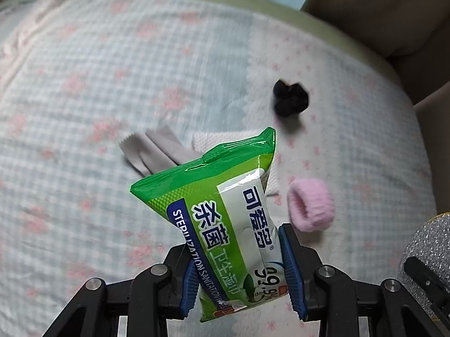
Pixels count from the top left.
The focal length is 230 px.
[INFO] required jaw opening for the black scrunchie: 5.6 centimetres
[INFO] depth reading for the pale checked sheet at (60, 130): 23.6 centimetres
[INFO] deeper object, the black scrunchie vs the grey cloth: The black scrunchie
